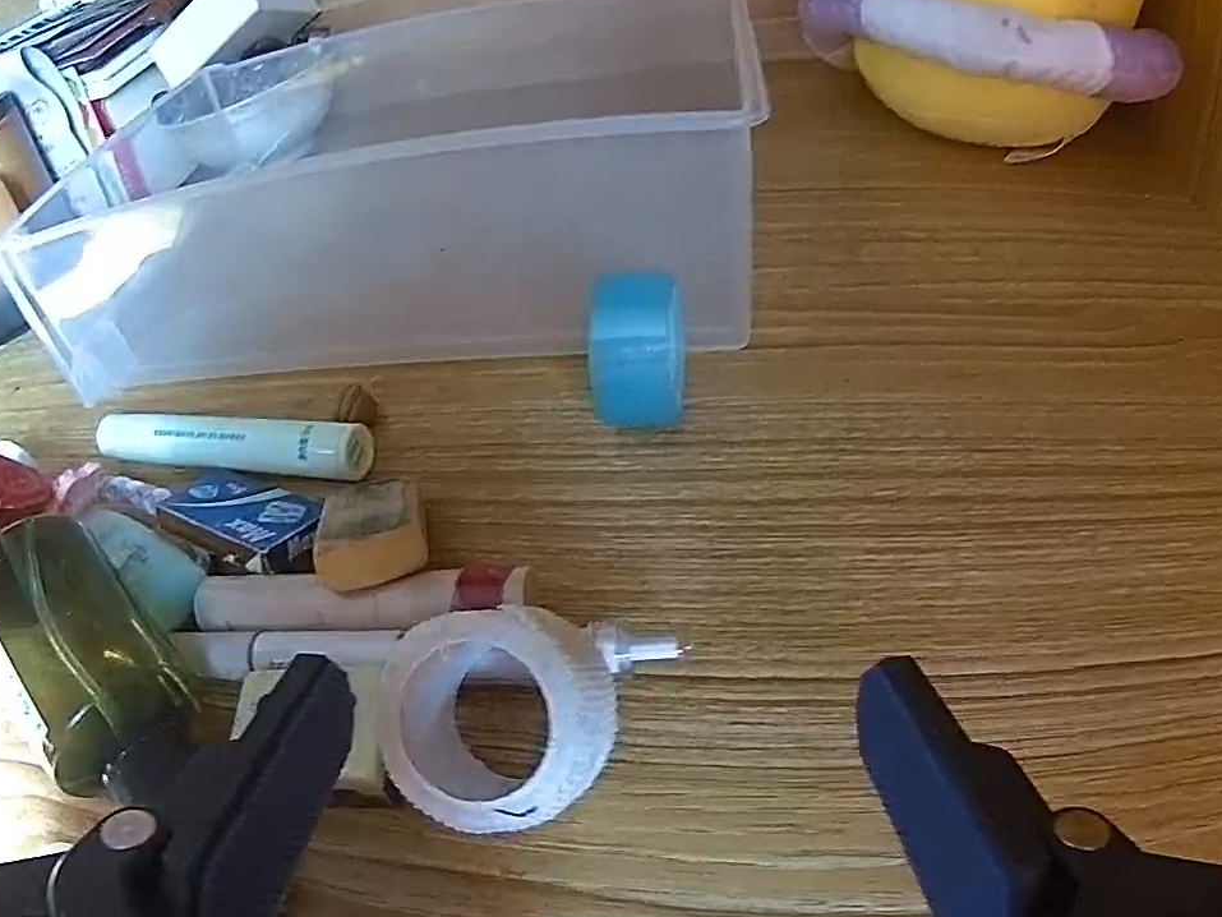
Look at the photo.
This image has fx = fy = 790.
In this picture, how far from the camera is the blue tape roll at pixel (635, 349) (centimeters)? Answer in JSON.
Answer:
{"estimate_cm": 18.0}
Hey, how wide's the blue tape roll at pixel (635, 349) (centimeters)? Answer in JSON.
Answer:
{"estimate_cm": 2.3}
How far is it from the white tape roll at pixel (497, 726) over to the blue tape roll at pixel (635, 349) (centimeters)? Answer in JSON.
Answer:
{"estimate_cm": 8.9}
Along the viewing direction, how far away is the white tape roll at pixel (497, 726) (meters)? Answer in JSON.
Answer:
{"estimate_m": 0.151}
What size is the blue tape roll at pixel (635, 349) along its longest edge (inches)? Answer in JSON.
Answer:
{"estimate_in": 1.5}
